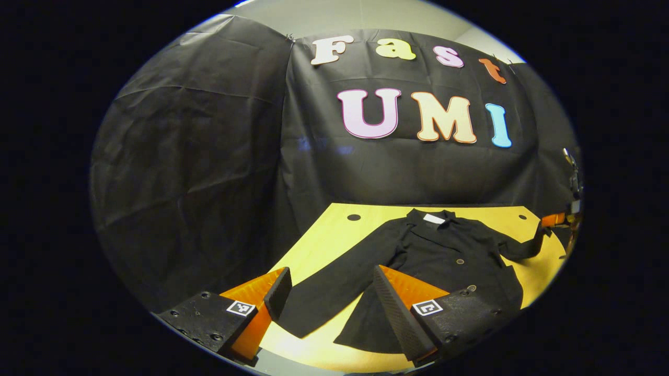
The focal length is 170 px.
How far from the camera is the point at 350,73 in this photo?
2.180ft

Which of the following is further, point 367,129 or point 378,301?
point 367,129

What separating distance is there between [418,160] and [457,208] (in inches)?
12.46

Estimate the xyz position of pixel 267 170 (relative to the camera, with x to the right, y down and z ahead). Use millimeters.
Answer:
(-321, -105, 742)

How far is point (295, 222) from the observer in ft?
3.14

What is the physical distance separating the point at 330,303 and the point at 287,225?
712 mm

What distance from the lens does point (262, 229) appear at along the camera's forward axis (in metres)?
0.70

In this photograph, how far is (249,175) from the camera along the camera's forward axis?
0.62 m

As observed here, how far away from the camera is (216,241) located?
0.44 metres

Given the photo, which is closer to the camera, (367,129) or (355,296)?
(355,296)

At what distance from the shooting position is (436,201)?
0.72 metres

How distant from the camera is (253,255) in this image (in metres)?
0.62

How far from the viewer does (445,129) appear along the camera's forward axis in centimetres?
61.8

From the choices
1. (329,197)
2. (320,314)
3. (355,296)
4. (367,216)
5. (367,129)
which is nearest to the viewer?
(320,314)

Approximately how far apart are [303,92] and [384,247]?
93.0cm

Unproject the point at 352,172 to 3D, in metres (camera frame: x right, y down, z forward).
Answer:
(0.085, -0.095, 0.795)

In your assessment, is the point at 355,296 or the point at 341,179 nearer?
the point at 355,296

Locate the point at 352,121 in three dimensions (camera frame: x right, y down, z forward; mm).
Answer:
(87, -372, 733)

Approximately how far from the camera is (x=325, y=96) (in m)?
0.74

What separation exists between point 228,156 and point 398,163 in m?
0.72

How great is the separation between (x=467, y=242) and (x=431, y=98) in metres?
0.73

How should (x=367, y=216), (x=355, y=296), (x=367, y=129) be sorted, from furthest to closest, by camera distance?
(x=367, y=129)
(x=367, y=216)
(x=355, y=296)

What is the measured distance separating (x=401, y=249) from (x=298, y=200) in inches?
26.64
